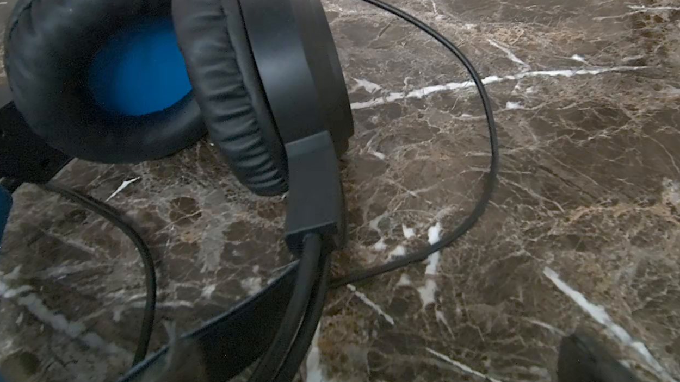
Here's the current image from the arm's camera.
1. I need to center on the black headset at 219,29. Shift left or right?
Left.
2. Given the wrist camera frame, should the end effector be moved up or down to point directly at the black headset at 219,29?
Up.
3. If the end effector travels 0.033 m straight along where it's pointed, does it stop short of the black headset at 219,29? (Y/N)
Y.
